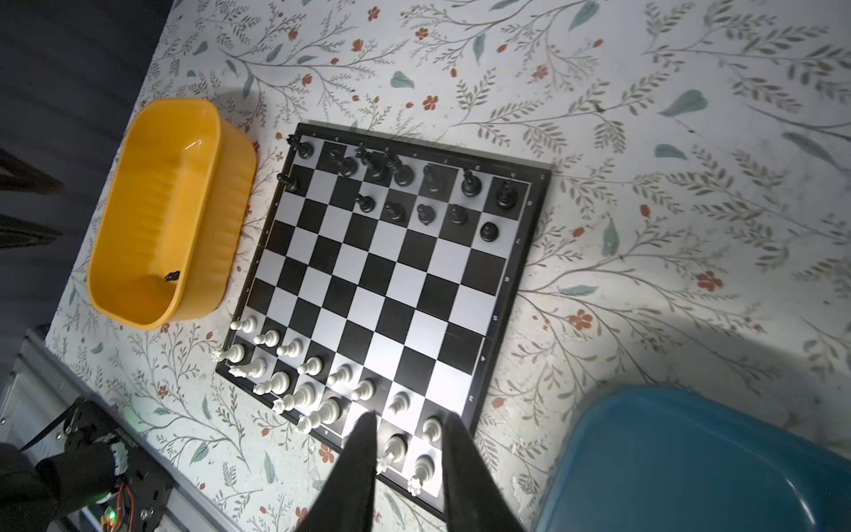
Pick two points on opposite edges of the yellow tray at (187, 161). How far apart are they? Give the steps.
Physical size ≈ 17.1 cm
Opposite edges: (107, 197), (239, 233)
Size in pixels = √((239 - 107)² + (233 - 197)²) = 137 px
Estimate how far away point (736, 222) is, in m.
0.220
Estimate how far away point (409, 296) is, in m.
0.276
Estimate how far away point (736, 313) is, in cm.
21.3
